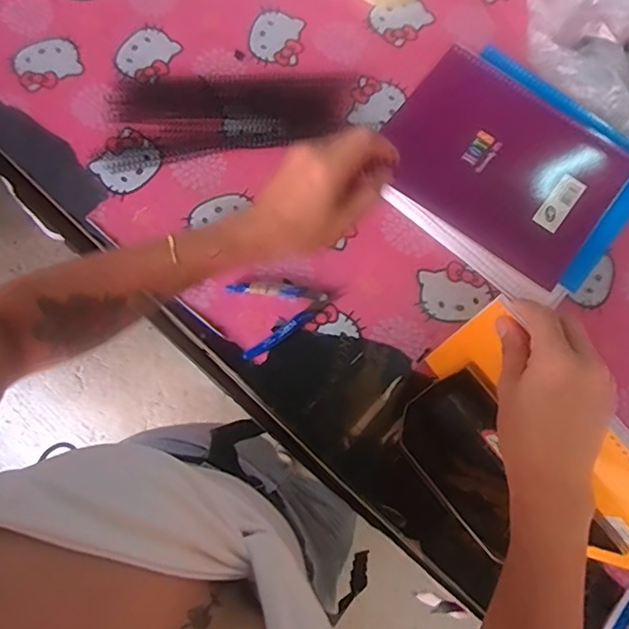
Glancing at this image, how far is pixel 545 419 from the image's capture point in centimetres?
34.8

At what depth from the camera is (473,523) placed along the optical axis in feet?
1.882

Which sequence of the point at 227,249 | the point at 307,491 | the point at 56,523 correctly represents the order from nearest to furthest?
the point at 56,523
the point at 227,249
the point at 307,491

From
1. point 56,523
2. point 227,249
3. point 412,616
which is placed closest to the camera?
point 56,523

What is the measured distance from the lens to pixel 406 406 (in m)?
0.591

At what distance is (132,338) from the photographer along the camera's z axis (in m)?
1.486

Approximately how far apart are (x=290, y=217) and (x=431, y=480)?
1.083 ft

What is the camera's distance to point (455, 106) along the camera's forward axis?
2.031 ft

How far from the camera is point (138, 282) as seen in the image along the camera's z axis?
1.413 feet

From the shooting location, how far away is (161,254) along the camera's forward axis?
43.3 cm

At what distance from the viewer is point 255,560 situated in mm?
314

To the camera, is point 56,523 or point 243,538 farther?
point 243,538

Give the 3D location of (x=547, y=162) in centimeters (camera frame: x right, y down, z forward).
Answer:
(25.8, -16.8, 60.9)

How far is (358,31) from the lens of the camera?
0.731 metres

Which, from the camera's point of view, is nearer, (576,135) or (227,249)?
(227,249)

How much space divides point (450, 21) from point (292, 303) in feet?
1.489

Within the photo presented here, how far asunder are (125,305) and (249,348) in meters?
0.192

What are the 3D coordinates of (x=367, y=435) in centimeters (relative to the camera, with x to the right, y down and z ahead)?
(5.7, 12.9, 58.8)

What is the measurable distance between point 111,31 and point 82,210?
25.6 centimetres

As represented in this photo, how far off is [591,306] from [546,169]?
166 mm

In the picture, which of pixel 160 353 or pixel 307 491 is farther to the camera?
pixel 160 353

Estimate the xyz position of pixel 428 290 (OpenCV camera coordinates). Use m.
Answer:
(0.132, -0.027, 0.635)

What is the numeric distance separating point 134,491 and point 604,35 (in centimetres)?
72.2
